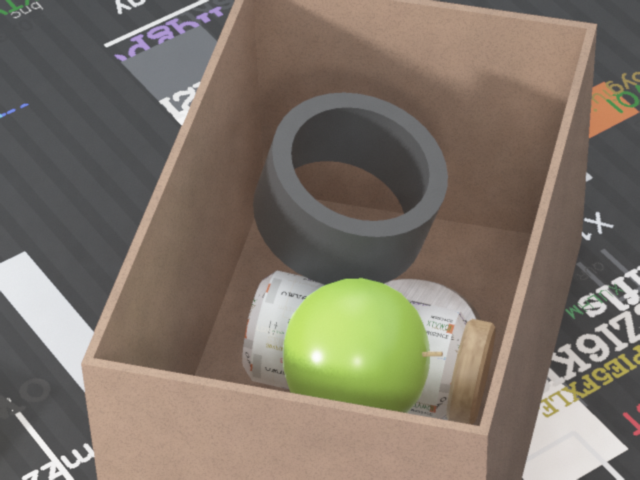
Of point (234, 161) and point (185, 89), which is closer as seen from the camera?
point (234, 161)

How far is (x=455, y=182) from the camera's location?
4.775 feet

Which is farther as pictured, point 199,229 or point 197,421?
point 199,229

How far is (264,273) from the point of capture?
1453 millimetres

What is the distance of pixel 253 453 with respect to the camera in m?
1.201

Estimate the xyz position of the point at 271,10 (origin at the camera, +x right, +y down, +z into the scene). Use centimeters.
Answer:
(-2.8, -13.0, 139.5)

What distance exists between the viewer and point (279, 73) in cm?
142.8

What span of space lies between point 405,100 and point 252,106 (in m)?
0.090

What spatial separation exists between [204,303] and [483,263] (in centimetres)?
17.5

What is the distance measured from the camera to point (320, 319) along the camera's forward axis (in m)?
1.223

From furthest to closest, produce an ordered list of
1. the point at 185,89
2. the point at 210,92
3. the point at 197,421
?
the point at 185,89, the point at 210,92, the point at 197,421

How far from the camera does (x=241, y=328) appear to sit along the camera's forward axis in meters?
1.423

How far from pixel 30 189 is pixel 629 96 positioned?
0.382 meters

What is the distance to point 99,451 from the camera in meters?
1.231

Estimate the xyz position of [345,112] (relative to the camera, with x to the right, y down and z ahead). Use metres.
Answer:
(0.014, -0.069, 1.330)

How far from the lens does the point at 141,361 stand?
1278 millimetres

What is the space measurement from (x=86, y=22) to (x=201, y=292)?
307mm

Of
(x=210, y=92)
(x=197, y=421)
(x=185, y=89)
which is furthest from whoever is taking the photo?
(x=185, y=89)

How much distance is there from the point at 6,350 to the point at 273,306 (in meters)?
0.199

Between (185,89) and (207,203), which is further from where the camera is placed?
(185,89)

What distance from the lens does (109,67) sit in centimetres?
158.9

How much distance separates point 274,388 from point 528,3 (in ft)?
1.220

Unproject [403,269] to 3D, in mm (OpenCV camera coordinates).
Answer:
(45, 16, 1326)
